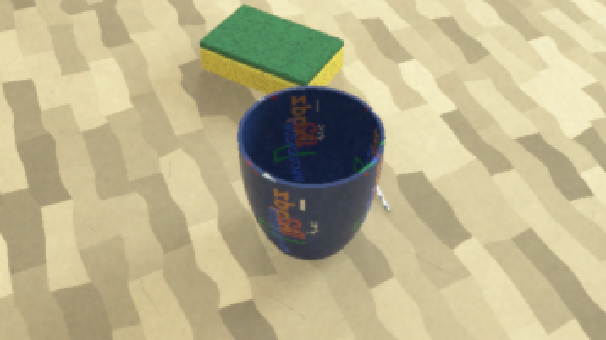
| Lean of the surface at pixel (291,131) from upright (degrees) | 5 |
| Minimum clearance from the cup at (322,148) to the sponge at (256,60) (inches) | 2.7 |
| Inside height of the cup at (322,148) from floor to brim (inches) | 2.9 |
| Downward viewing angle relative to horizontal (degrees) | 47 |
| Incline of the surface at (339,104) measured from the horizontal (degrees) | 89 |
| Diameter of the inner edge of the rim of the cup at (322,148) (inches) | 2.9 |
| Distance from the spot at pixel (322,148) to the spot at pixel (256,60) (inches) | 4.2 |
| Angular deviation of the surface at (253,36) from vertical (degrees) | 90 |
